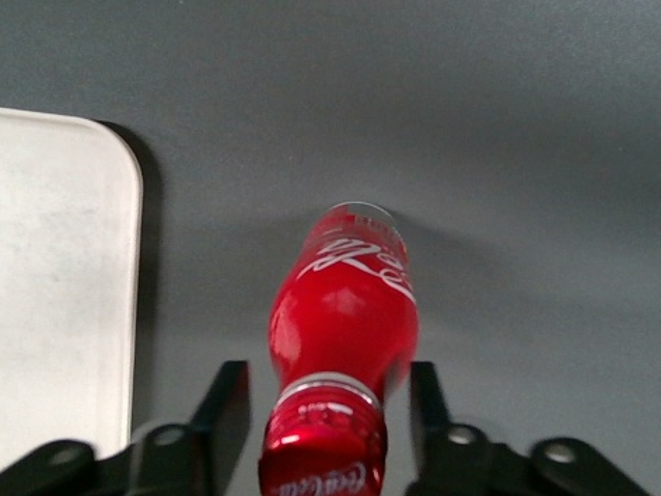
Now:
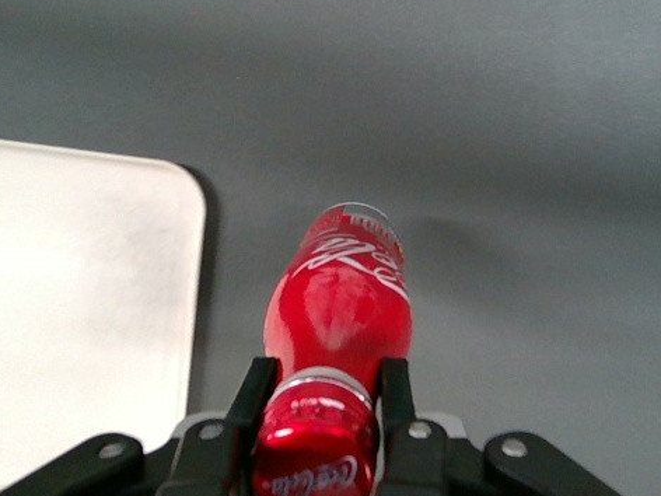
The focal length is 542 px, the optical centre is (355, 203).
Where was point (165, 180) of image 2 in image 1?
[87, 144]
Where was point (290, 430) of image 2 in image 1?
moved
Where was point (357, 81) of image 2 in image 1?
[344, 7]
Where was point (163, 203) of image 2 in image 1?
[86, 175]
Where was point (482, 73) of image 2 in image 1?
out of view
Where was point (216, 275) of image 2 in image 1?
[161, 267]
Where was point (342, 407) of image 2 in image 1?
moved
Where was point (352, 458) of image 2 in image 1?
moved
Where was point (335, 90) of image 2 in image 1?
[313, 19]
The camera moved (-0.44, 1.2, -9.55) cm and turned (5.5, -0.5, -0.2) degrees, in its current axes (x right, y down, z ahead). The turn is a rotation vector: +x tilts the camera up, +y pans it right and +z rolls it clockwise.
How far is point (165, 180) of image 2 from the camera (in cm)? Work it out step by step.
Match in image 1: (87, 144)
Lens distortion: small
Without the rotation = (87, 144) rotated by (-5.5, 0.5, 0.2) degrees = (95, 195)
Shift in x = 95 - 165 = -70 px
Pixels from centre = 95 - 355 = -260 px
Depth = (focal length × move right - pixels from centre × move ahead) / shift = (542 × (-0.44) - (-260) × (-9.55)) / (-70) = (-238.48 - 2483) / (-70) = -2721.48 / (-70) = 38.9 cm
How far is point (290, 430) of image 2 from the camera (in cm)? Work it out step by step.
Match in image 1: it moved, so can't triangulate
Depth ≈ 11.1 cm
